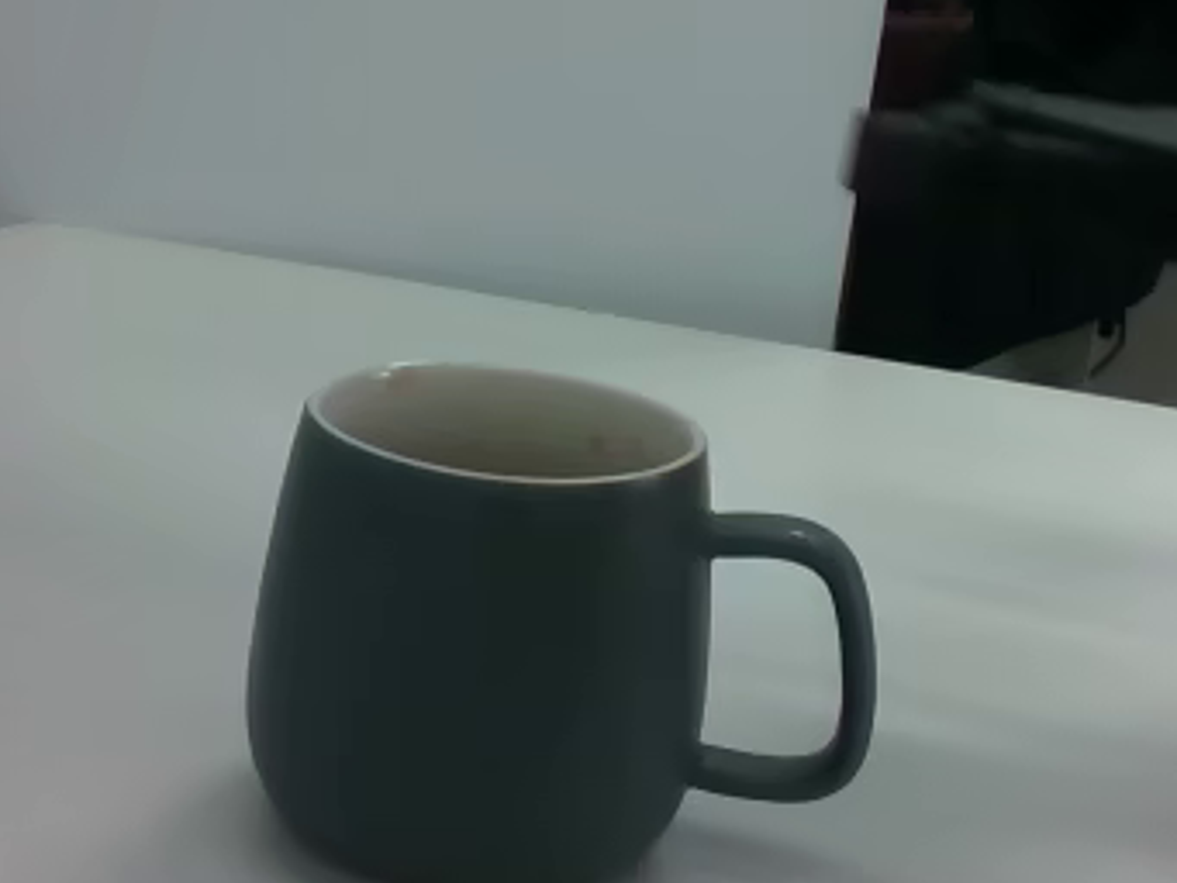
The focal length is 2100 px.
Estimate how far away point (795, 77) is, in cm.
86.0
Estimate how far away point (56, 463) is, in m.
0.64
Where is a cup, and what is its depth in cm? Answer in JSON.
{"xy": [481, 626], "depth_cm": 39.2}
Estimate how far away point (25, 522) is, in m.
0.59
